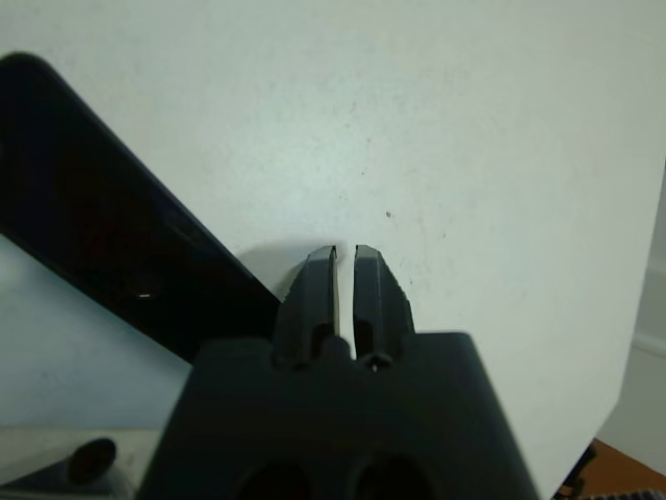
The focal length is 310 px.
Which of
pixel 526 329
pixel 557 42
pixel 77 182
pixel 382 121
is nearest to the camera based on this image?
pixel 77 182

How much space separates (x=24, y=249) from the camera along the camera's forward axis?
0.225 feet

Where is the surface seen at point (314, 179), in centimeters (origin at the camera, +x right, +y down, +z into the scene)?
(-1.0, -3.0, 10.7)

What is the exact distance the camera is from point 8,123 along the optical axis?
6.1 centimetres

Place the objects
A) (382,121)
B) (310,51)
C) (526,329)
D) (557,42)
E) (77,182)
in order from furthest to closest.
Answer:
(526,329) > (557,42) > (382,121) > (310,51) > (77,182)

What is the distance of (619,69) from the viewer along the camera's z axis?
21.0cm

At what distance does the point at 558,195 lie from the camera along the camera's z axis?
0.206 metres

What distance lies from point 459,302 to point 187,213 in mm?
146

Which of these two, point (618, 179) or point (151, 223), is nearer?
point (151, 223)

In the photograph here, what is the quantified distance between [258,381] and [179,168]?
63 mm

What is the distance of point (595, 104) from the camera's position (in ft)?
0.666

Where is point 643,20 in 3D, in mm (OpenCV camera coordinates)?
(226, -187, 216)

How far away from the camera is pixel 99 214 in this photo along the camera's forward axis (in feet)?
0.244

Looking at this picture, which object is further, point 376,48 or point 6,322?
point 376,48

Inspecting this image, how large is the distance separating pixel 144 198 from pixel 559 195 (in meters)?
0.236

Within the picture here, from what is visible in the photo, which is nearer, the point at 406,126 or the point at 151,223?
the point at 151,223

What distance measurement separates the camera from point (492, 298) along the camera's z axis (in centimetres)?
19.5

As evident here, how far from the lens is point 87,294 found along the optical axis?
0.255ft

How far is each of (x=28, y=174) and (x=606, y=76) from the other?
300 mm

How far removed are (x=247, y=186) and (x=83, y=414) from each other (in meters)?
0.081

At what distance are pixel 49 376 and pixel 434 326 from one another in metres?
0.156

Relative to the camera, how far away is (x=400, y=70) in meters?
0.114

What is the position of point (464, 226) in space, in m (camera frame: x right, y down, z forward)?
(0.062, -0.021, 0.160)
